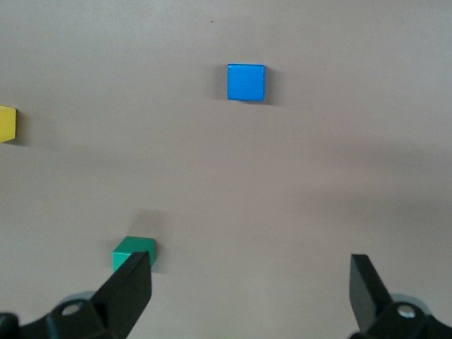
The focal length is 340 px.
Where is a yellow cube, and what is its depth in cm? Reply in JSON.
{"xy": [4, 115], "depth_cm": 50.8}
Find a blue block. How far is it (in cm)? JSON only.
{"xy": [245, 78], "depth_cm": 46.4}
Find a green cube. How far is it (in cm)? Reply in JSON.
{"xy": [132, 244], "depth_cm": 55.8}
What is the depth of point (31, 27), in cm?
50.1
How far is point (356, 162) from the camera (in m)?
0.55
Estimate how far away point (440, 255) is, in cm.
58.3
